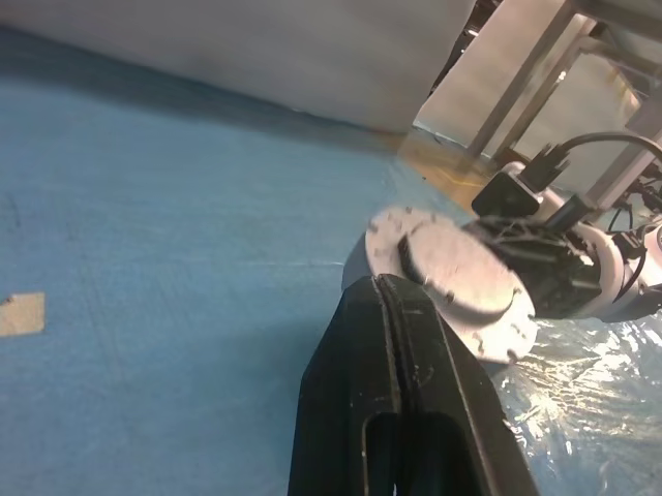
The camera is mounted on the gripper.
Between pixel (70, 338) and pixel (214, 290), the greater distance from the camera belongs to pixel (214, 290).
Measured point to point, pixel (70, 338) and pixel (248, 447) are 9.7 centimetres apart.
The estimated depth of pixel (531, 373) from the camera is 33.0 centimetres.
In this image, the depth of pixel (607, 36) is roughly 104.9 centimetres.
In this image, the depth of pixel (248, 447) is roughly 17.7 centimetres.
Of pixel (550, 368) and pixel (574, 315), the one in front from the camera's view is pixel (574, 315).
